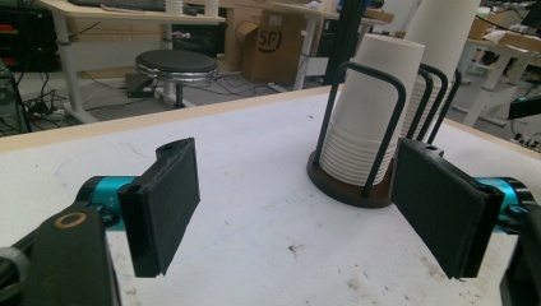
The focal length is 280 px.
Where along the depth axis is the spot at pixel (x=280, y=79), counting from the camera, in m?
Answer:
I'd say 2.825 m.
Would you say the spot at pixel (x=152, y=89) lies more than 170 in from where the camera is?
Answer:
No
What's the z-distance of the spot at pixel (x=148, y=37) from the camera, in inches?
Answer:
Its depth is about 71.0 in.
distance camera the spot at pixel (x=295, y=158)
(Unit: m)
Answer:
Somewhere near 0.340 m.
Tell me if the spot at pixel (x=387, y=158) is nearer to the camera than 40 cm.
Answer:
Yes
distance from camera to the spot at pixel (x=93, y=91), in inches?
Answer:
76.7 in, roughly.
